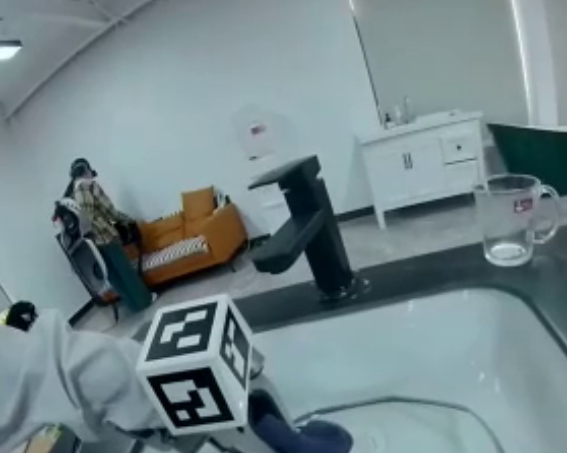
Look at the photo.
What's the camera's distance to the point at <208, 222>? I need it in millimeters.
It's 2899 millimeters away.

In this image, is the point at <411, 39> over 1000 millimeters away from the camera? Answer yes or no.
Yes.

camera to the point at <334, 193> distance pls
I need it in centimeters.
It's about 306.9 centimeters away.

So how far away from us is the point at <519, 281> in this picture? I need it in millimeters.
I'd estimate 295 millimeters.

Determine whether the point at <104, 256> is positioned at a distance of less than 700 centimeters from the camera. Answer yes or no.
Yes.

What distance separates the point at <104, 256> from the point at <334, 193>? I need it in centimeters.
Best guess: 219.7 centimeters.

